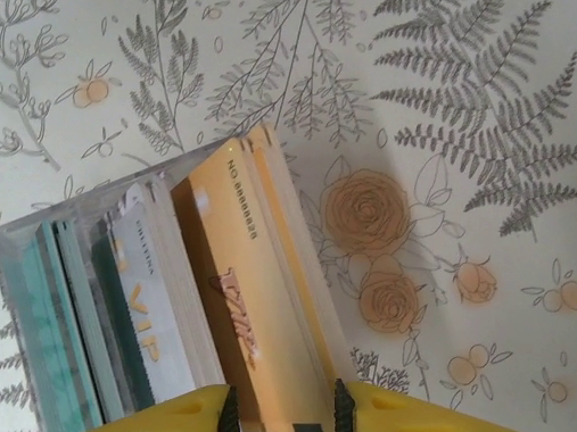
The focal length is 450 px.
The z-distance from the camera to the point at (162,417) is 7 cm.
From the lens, the point at (481,140) is about 21 cm away.
The point at (35,198) has a depth from the camera of 20 cm.
